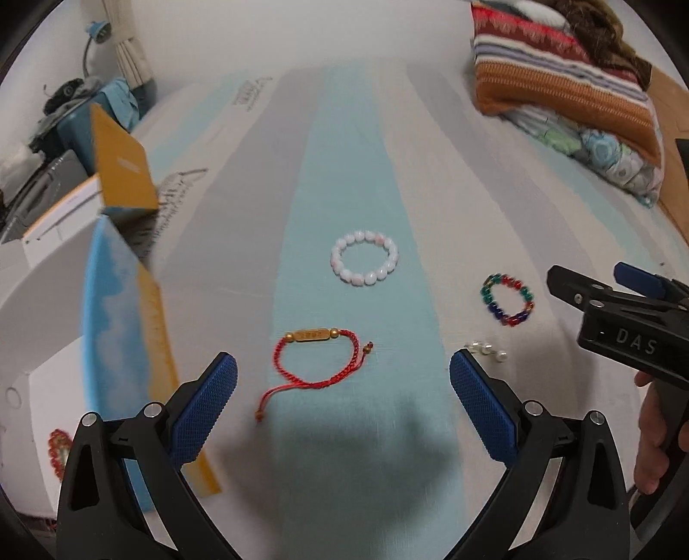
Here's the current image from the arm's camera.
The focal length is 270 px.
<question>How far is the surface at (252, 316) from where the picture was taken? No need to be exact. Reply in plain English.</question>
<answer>That's 9 inches.</answer>
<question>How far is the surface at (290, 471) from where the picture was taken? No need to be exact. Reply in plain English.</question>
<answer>That's 6 inches.</answer>
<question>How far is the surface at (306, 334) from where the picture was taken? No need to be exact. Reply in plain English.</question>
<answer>That's 9 inches.</answer>
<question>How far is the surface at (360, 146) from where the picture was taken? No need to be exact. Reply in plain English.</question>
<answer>That's 17 inches.</answer>
